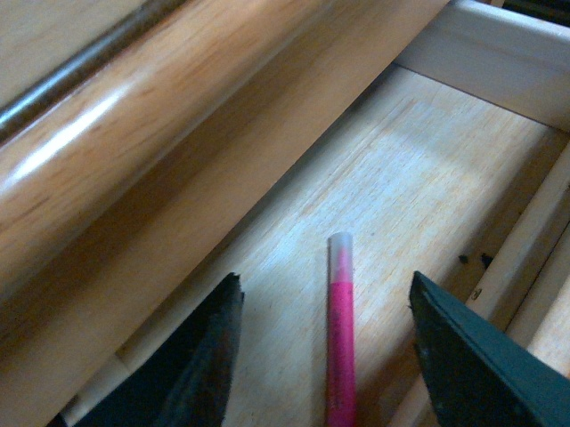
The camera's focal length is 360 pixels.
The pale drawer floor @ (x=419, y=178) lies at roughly 27 centimeters from the camera.
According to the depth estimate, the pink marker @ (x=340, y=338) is 22 centimeters from the camera.
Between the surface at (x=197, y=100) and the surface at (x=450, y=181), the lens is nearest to the surface at (x=197, y=100).
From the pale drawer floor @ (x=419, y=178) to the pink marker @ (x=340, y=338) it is 14 centimeters.
